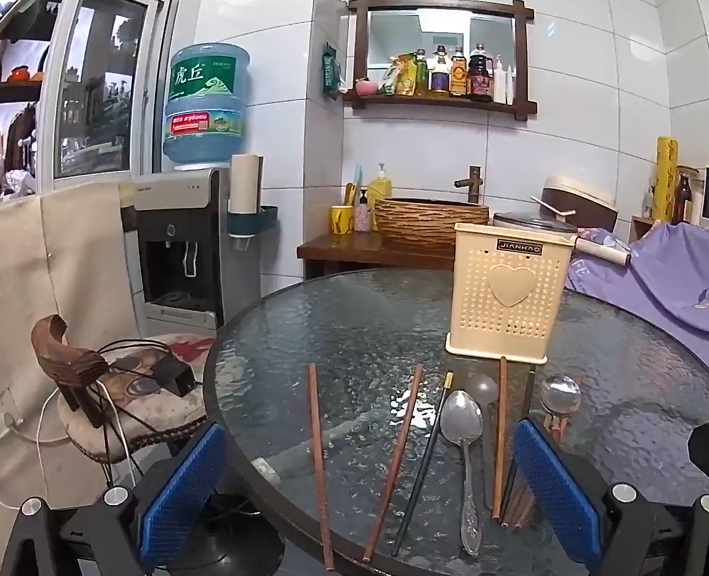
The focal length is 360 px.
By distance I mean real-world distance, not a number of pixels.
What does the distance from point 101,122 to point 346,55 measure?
1002 mm

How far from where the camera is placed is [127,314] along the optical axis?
985mm

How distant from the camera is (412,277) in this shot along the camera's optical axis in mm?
765

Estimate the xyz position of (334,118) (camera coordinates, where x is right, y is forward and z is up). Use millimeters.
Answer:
(-86, 1277, 665)

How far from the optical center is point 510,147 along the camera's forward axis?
125.9 centimetres

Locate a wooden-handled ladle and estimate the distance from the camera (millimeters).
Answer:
(561,396), 287 millimeters

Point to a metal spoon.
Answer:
[466, 451]

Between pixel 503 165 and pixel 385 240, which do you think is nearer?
pixel 385 240

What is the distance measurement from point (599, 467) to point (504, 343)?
20.4cm

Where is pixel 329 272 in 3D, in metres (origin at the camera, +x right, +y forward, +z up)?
(-0.077, 1.115, 0.050)

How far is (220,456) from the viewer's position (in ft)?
0.332

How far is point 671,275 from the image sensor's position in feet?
2.471

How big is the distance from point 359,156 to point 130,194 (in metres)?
0.909

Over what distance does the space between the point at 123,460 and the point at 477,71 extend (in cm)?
151.6

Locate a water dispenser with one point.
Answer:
(183, 243)

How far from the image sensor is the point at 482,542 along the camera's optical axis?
17.2 centimetres

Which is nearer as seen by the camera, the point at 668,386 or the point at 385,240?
the point at 668,386

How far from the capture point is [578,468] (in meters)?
0.070

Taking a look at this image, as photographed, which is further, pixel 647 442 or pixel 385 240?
pixel 385 240

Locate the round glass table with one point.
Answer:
(350, 335)

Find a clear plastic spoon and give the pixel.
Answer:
(483, 390)

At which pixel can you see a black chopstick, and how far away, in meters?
(422, 468), 0.243 meters

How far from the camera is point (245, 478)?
0.746 ft
